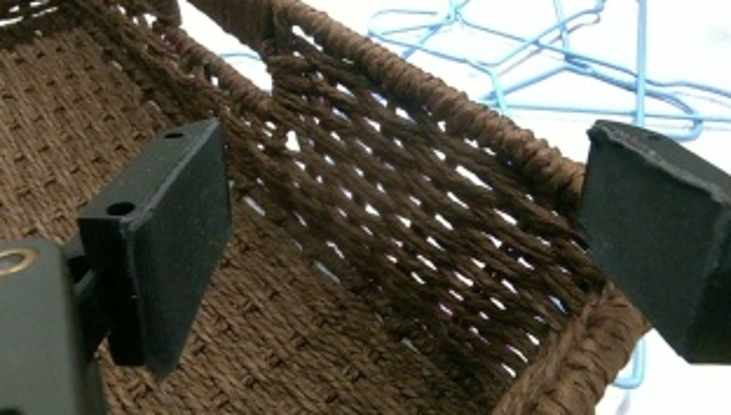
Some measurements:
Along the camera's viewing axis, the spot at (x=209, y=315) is 215 millimeters out.
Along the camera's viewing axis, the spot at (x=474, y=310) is 175 millimeters out.
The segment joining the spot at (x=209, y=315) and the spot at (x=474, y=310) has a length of 111 millimeters.
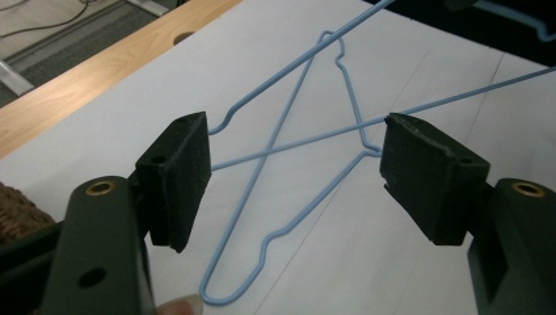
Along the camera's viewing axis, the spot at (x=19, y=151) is 293 millimeters out.
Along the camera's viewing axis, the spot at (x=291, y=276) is 239 millimeters out.
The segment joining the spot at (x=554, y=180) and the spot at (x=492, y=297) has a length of 347 millimeters.
